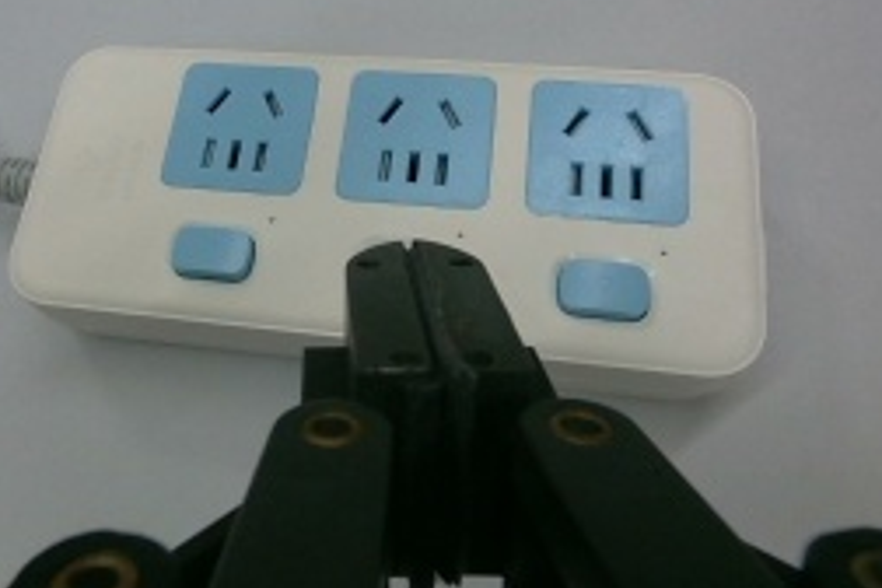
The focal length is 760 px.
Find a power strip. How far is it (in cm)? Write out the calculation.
Position in the image: (236, 166)
Edges: (29, 195), (760, 240)
Span in the image = sqrt((760 - 29)**2 + (240 - 195)**2) = 732 px
True span ~ 16.4 cm
Distance = focal length * true span / span in the image = 760 * 16.4 / 732 = 17.0 cm
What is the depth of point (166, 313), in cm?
16.7
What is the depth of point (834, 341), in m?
0.178
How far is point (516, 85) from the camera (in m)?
0.176
